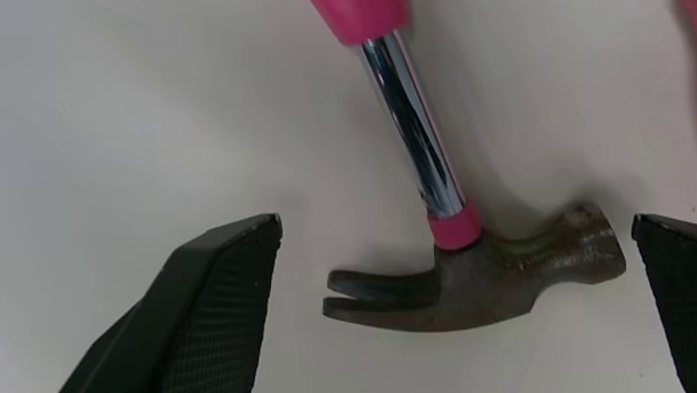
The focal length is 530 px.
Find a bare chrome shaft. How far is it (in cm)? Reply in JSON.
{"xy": [383, 54], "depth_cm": 9.9}
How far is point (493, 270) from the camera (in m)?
0.12
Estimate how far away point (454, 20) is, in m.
0.11
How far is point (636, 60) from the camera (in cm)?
11.3
